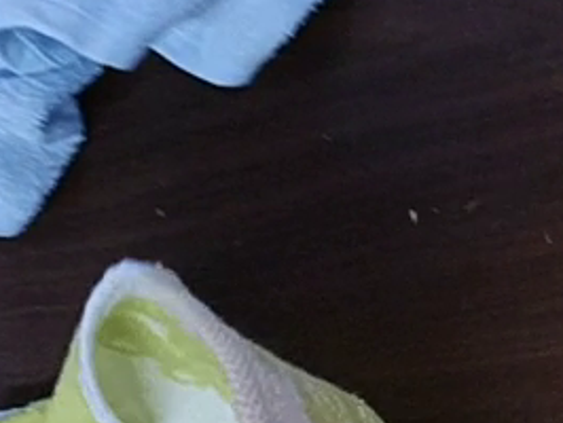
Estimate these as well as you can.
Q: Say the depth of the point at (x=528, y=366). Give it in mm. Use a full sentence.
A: Seen from the camera, the point at (x=528, y=366) lies at a depth of 252 mm.
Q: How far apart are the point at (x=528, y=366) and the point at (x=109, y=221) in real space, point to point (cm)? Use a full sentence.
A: In the real scene, the point at (x=528, y=366) and the point at (x=109, y=221) are separated by 18 cm, point to point.
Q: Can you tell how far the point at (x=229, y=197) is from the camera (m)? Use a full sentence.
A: From where the picture was taken, the point at (x=229, y=197) is about 0.30 m away.
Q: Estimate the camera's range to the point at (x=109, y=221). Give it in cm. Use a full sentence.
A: Looking through the camera, the point at (x=109, y=221) is about 31 cm away.
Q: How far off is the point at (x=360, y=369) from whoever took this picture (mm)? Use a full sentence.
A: The distance between the lens and the point at (x=360, y=369) is 268 mm.
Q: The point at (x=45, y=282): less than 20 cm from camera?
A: No.
